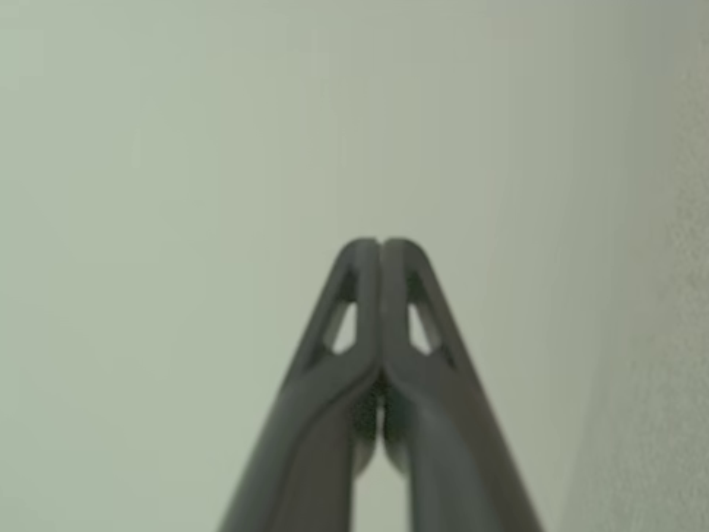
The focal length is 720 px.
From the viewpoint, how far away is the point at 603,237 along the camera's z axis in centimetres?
80.1

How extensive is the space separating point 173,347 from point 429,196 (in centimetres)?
41.1

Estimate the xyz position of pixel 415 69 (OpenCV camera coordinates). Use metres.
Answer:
(0.060, -0.194, 0.685)

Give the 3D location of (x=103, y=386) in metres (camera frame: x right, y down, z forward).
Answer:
(-0.350, 0.165, 1.029)

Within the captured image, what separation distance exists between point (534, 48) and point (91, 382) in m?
0.742

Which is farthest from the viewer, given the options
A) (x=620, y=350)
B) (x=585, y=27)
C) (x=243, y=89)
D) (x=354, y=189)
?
(x=354, y=189)

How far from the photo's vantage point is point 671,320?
0.342 m

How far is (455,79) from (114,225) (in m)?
0.427

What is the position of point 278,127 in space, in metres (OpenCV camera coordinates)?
(-0.078, -0.145, 0.738)

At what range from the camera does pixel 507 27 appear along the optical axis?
2.134ft

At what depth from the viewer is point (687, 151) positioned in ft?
1.073

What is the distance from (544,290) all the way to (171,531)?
2.597ft

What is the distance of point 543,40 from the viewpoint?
0.657 meters

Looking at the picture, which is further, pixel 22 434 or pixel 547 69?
pixel 22 434

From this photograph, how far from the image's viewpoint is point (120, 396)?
1040 millimetres

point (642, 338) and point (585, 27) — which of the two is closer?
point (642, 338)

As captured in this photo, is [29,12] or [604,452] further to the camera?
[29,12]

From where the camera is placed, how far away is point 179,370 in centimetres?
99.5

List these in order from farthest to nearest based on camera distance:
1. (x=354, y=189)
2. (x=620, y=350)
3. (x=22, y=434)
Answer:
(x=22, y=434)
(x=354, y=189)
(x=620, y=350)

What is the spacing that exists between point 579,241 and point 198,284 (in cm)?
45.9

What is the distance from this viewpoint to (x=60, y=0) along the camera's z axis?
2.199 ft

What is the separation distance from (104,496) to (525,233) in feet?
2.717

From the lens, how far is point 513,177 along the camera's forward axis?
0.758 metres
